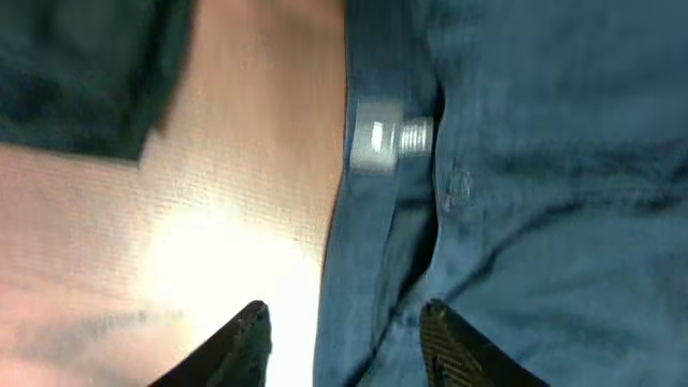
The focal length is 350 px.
How far ahead of your fingertips is the black garment at (91,53), counting only the way the gripper faces, in cm? Number only. -> 7.9
what's the forward distance to the navy garment at (521,225) from the fingertips along the approach axis
Use cm. Number only. -> 13.4
How far left or right should I steer the arm to line up with the navy garment at (521,225), in cm? Number only. Positive means left. -> -12.0
lateral/vertical alignment correction for the black garment at (91,53)
Use cm. Number only. Use signs: + is left and up. -> (10.2, 6.2)
